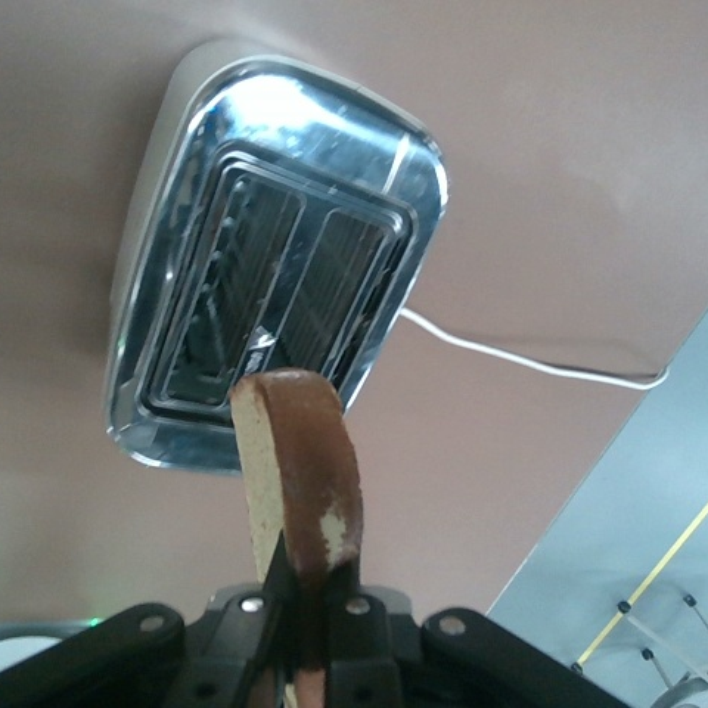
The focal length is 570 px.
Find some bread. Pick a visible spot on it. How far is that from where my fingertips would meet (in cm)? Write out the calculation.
Where the fingertips would meet: at (323, 564), depth ≈ 16.4 cm
Bread: at (295, 450), depth ≈ 13.2 cm
Ahead = object depth - fingertip depth = 13.2 - 16.4 = -3.2 cm
Right of the fingertips ≈ -0.4 cm
Down from the fingertips ≈ -3.8 cm
Total distance = √(ahead² + right² + down²) = √((-3.2)² + (-0.4)² + (-3.8)²) = 5.0 cm
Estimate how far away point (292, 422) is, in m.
0.136
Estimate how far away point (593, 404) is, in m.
0.745
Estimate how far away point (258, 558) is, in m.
0.185
